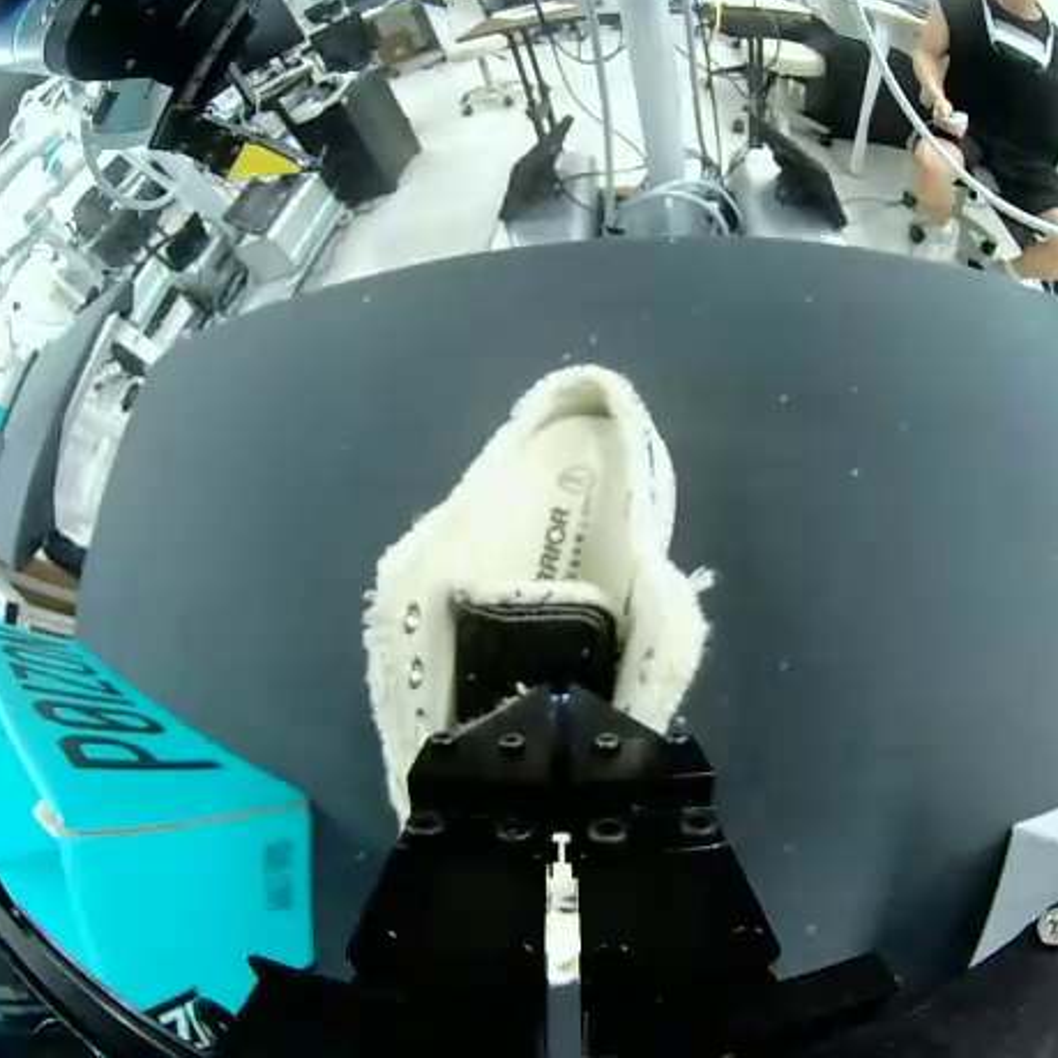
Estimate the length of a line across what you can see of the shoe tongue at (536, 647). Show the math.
Actual size ≈ 5.2 cm
Opposite edges: (455, 659), (615, 637)
Size in the image = sqrt((615 - 455)^2 + (659 - 637)^2) = 162 px
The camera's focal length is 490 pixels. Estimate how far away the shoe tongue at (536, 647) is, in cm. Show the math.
Depth = focal length * actual size / size in the image = 490 * 5.2 / 162 = 15.7 cm
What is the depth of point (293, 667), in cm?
24.1
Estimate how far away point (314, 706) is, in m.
0.23
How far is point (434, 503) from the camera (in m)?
0.25
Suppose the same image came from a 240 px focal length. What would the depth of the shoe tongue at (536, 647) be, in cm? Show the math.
Depth = focal length * actual size / size in the image = 240 * 5.2 / 162 = 7.7 cm
